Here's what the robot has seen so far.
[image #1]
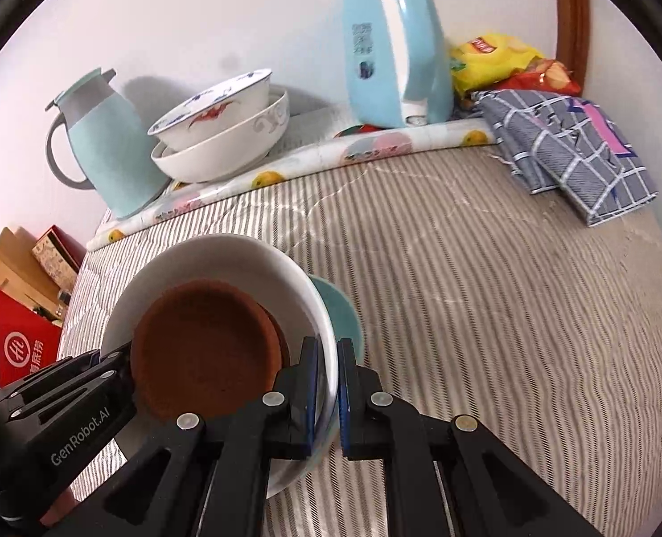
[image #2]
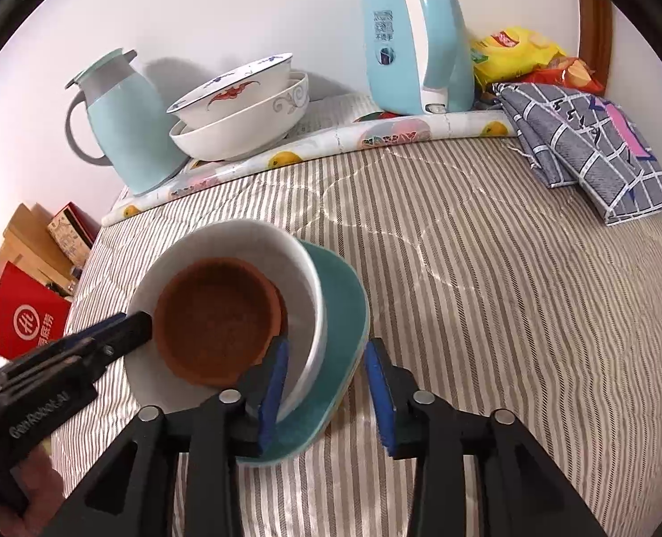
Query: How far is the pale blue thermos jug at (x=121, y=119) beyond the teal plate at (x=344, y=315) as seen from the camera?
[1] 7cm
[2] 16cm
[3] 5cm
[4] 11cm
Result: [4]
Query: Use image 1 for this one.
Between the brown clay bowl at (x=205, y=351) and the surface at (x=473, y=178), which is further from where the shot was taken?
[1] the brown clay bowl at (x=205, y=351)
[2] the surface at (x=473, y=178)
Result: [2]
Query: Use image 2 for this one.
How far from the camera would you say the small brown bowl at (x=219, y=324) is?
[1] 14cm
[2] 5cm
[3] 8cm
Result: [1]
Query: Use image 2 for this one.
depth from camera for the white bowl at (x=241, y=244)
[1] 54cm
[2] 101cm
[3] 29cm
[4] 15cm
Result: [4]
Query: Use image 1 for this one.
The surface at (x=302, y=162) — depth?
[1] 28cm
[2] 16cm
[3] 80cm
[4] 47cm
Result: [1]
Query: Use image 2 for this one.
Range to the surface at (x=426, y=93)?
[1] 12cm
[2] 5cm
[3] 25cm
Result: [3]
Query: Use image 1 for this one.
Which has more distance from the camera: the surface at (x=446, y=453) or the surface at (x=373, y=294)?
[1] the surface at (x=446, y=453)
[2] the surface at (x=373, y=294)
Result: [2]
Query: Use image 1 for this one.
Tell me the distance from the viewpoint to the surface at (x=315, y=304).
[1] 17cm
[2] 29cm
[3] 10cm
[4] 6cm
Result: [3]
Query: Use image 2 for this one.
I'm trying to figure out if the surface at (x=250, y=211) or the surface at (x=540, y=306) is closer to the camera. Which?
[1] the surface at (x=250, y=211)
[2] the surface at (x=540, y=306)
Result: [2]
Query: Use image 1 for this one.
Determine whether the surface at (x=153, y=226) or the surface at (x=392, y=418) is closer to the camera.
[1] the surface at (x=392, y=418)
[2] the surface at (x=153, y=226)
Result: [1]
